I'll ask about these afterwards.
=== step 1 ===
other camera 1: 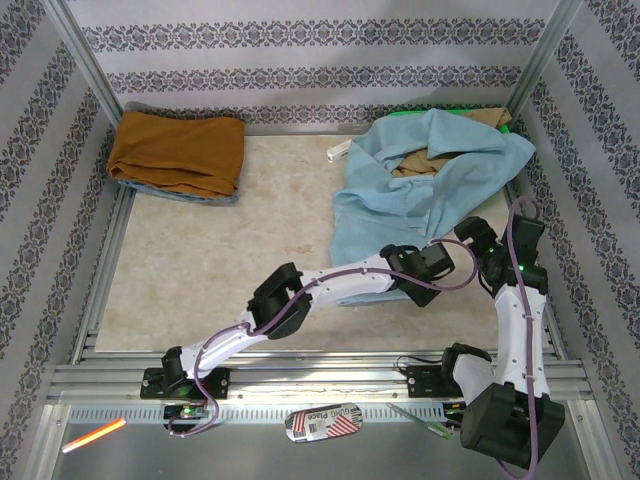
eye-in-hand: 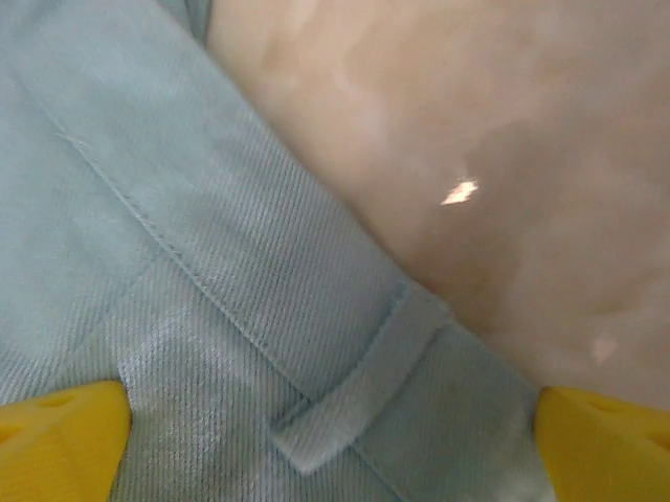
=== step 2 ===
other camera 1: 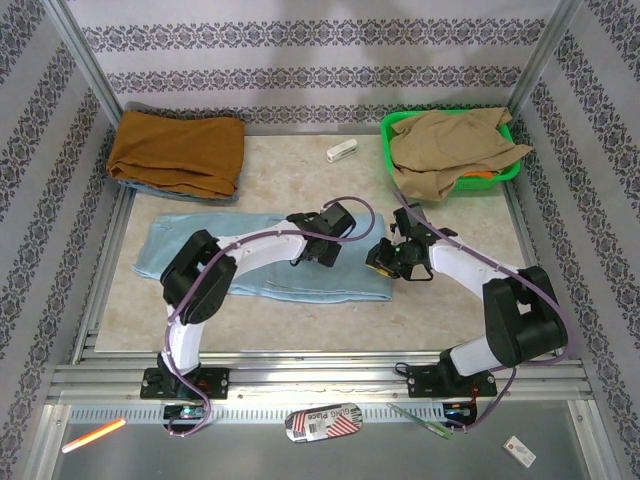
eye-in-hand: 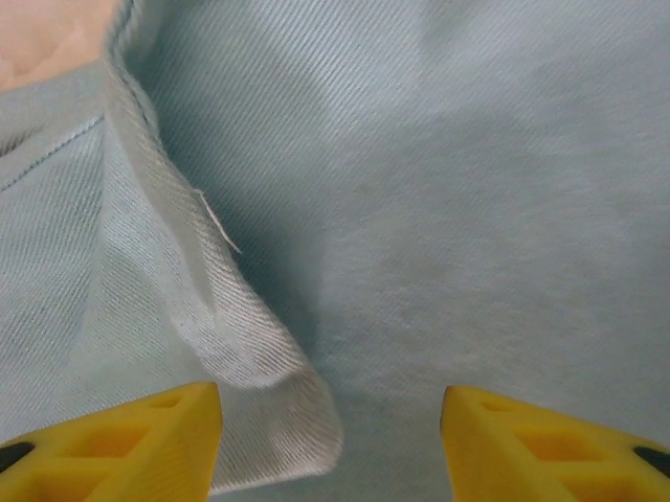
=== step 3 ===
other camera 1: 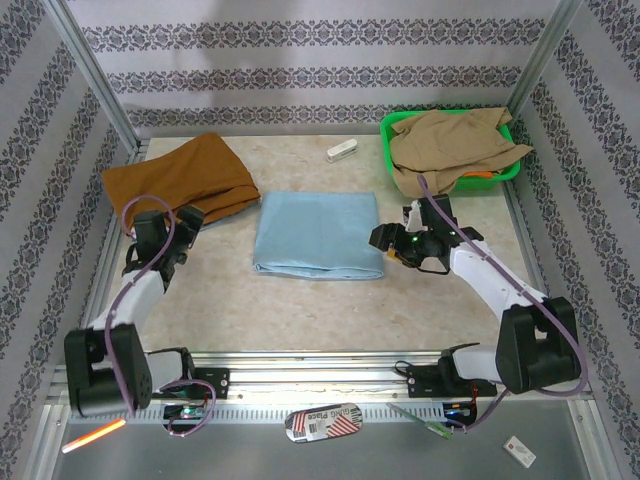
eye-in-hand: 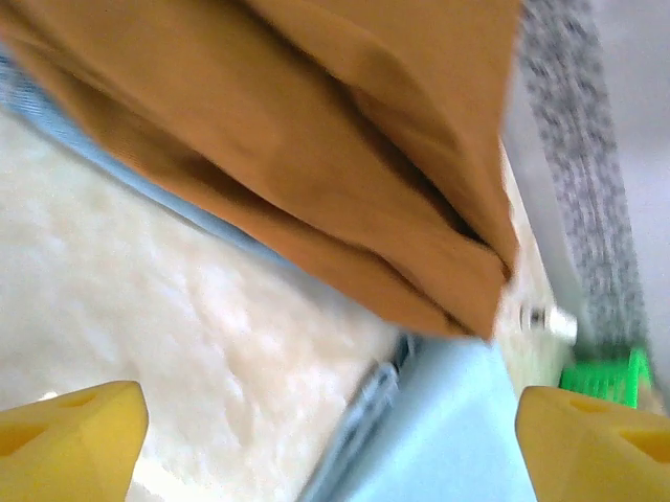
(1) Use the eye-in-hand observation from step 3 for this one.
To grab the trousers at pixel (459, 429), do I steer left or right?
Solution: Right.
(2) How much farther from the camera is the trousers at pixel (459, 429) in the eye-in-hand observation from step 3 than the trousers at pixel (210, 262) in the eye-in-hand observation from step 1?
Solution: 7.8 inches.
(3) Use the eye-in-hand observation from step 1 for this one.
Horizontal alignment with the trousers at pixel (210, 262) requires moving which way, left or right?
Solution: Left.
